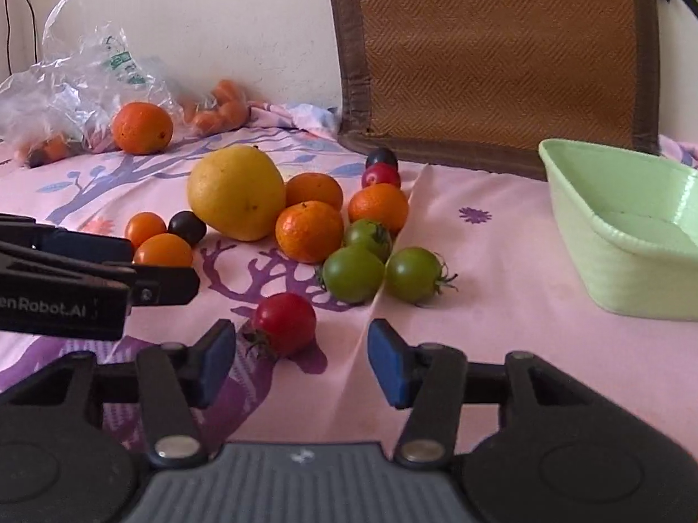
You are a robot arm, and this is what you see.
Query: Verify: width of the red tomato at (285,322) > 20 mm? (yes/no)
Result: Yes
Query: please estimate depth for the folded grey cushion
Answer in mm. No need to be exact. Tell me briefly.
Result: I can't find the folded grey cushion in this picture.
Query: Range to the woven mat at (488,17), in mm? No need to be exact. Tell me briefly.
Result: Measured from the camera, the woven mat at (488,17) is 370 mm away.
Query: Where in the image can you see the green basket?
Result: (644,256)
